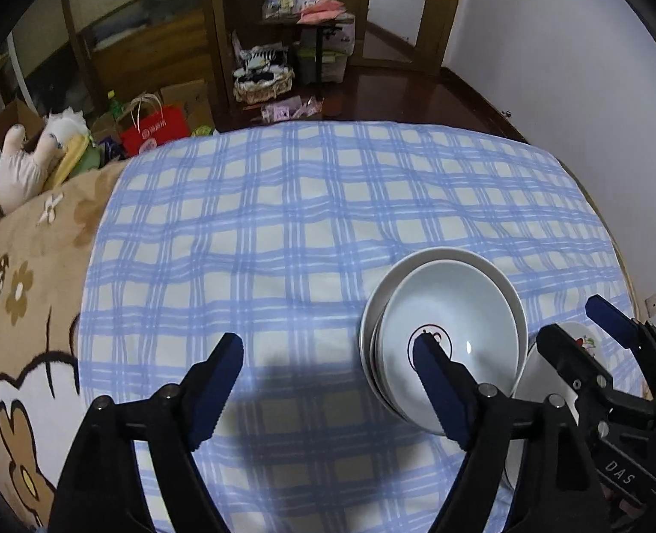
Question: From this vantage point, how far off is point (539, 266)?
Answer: About 24.3 cm

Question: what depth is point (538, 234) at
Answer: About 27.6 cm

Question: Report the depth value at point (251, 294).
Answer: About 22.4 cm

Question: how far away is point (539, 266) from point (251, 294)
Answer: About 32.2 cm

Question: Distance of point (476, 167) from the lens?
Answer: About 32.9 cm

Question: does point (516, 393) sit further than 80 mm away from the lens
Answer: Yes

